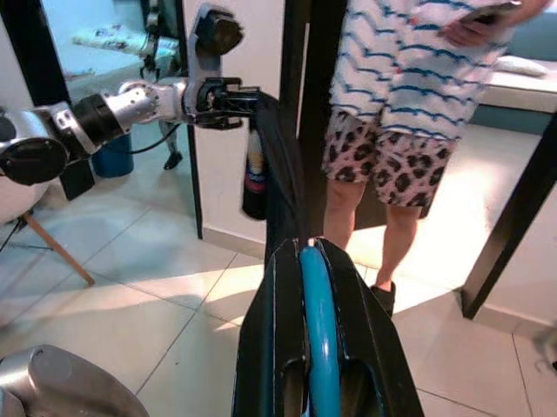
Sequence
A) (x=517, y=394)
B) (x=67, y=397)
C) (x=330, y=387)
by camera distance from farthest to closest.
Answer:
(x=517, y=394), (x=67, y=397), (x=330, y=387)

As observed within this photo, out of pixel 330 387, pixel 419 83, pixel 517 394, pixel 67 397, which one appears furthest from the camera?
pixel 517 394

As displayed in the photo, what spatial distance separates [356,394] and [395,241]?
3.581ft

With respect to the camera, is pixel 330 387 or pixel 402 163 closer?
pixel 330 387

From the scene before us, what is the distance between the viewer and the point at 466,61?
75.1 centimetres

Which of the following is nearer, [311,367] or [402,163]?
[311,367]

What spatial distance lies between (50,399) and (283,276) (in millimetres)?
461

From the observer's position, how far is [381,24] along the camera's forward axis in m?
0.786

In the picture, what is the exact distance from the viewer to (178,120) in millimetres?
466

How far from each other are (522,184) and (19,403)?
49.30 inches

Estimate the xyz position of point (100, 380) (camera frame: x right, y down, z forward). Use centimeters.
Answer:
(-23.5, 23.6, 46.7)

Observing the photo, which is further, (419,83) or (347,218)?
(347,218)

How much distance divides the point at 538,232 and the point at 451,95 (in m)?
0.537

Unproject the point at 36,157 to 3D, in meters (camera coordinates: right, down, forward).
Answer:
(-0.250, -0.048, 0.365)

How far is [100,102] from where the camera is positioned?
407 mm

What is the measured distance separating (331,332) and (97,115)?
1.364 feet

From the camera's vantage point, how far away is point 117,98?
41.6 cm

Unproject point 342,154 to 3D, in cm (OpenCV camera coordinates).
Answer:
(17.7, -13.7, 96.7)

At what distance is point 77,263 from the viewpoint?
4.367ft

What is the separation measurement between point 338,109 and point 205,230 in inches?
33.67

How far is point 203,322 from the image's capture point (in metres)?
1.233

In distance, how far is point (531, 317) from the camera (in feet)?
3.772

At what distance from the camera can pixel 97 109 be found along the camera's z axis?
40.3 centimetres
